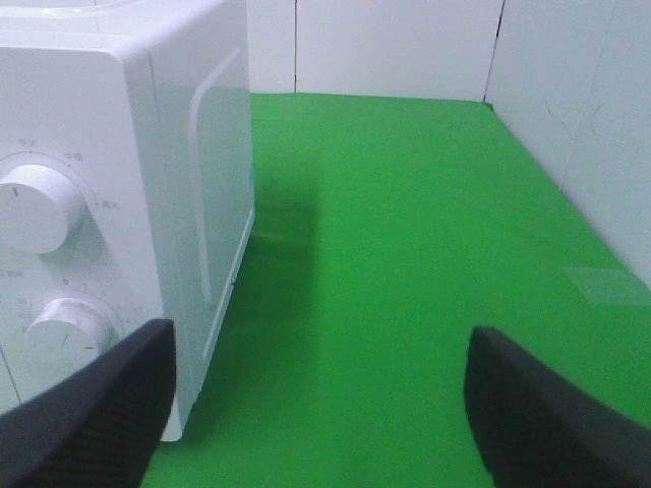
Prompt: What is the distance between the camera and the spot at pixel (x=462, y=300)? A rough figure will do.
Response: About 19 inches.

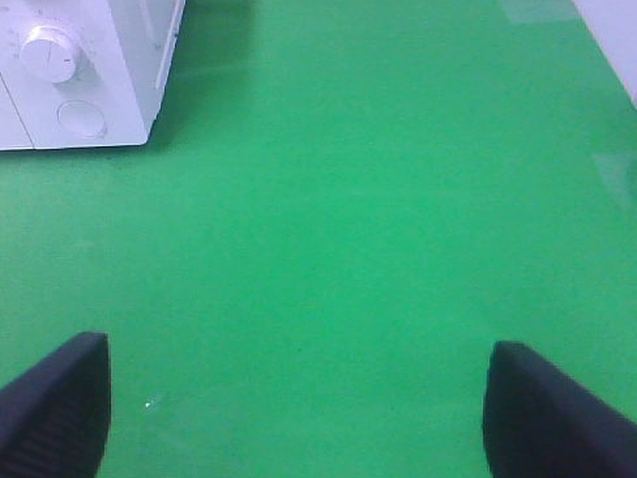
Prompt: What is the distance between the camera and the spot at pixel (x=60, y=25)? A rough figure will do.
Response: About 17 inches.

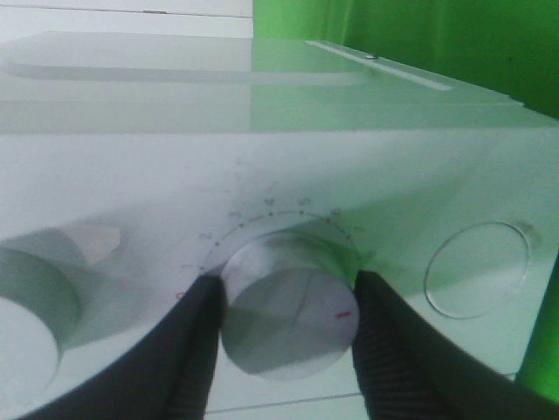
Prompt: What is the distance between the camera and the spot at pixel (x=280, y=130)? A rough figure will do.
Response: About 4 inches.

